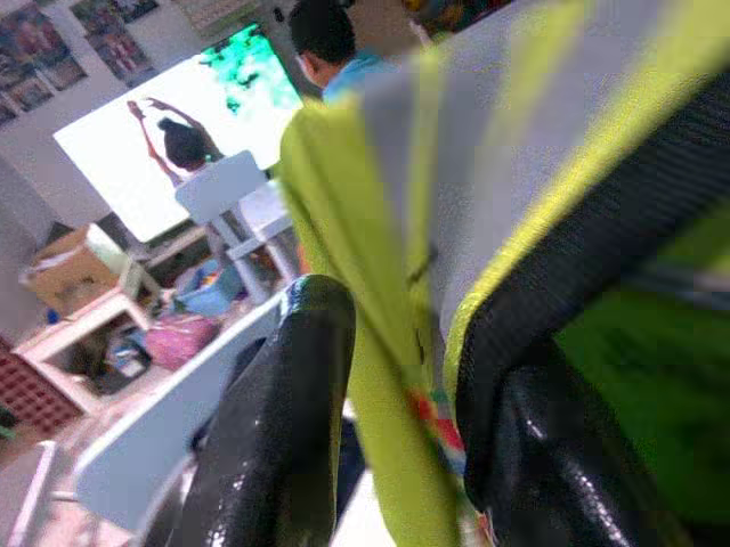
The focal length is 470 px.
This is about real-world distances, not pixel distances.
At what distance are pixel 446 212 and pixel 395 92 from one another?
35 millimetres

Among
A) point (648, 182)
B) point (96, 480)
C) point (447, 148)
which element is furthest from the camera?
point (96, 480)

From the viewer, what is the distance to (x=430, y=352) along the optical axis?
0.133 metres

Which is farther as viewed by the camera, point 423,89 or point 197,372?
point 197,372

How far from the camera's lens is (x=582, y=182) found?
2.47 inches

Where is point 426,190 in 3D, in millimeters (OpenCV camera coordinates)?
(16, -23, 128)

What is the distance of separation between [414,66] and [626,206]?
0.259ft

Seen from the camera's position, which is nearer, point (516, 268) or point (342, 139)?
point (516, 268)

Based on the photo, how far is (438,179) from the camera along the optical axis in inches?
4.83

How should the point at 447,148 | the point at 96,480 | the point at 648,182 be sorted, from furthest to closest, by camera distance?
the point at 96,480
the point at 447,148
the point at 648,182

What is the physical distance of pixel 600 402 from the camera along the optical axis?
2.49 inches

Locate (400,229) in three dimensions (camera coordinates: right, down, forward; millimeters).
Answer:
(9, -12, 131)

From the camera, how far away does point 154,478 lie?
0.527 metres

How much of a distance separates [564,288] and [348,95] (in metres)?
0.093

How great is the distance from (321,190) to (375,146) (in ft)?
0.067

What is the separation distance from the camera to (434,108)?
0.120 metres

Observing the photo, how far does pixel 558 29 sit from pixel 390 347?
0.091 m

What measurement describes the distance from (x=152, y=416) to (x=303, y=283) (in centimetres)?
52.3

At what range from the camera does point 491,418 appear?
0.229 feet

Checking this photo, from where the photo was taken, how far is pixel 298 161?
136mm

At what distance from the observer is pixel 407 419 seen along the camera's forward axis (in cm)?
14.2

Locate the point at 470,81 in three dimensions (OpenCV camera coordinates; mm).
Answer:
(25, -47, 114)

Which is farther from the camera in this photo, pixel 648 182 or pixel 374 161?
pixel 374 161
